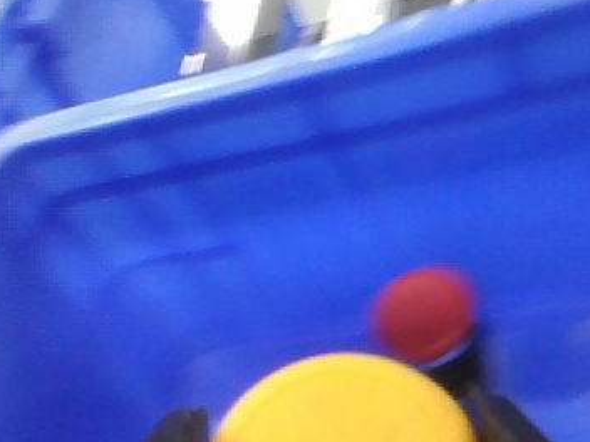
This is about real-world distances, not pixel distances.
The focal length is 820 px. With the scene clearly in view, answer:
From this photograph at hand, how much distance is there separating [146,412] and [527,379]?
0.592 ft

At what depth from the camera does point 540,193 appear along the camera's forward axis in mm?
313

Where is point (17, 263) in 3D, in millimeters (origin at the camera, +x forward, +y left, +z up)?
(339, 112, -17)

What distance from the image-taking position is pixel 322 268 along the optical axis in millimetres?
367

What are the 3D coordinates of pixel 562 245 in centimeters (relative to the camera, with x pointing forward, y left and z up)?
(33.4, -10.9, -1.0)

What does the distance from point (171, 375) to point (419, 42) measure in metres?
0.228

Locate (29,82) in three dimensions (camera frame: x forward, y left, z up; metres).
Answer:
(0.457, 0.144, 0.075)

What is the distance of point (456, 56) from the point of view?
271mm

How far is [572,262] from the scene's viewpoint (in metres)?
0.342

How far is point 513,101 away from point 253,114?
0.092m

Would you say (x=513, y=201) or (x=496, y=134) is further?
(x=513, y=201)

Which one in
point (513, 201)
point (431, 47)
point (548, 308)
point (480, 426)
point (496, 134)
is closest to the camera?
point (480, 426)

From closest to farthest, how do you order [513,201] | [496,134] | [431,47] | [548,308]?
[431,47] < [496,134] < [513,201] < [548,308]

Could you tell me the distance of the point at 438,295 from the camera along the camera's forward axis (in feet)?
1.009

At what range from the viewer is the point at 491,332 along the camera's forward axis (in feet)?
1.228

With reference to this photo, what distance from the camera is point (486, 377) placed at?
343mm

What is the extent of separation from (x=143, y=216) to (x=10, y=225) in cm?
5.3

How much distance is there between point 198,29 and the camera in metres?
0.649

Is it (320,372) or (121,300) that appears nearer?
(320,372)

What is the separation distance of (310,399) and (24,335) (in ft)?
0.824

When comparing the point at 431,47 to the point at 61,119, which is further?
the point at 61,119

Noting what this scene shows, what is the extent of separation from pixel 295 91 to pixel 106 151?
0.086 meters

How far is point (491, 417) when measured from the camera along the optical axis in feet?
0.339
